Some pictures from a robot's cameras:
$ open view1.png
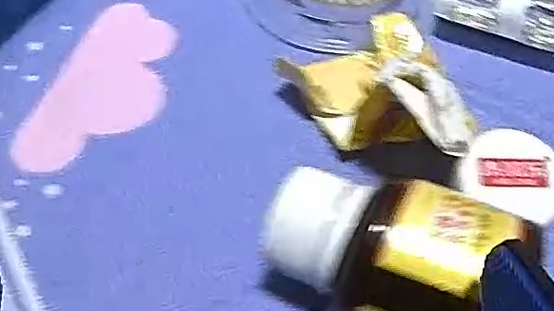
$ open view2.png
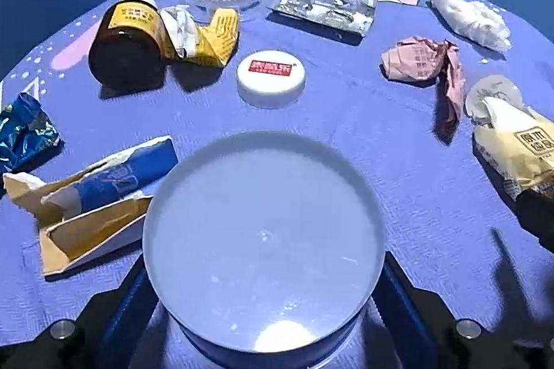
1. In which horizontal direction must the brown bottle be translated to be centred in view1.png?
Left
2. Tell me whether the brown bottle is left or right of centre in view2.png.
Left
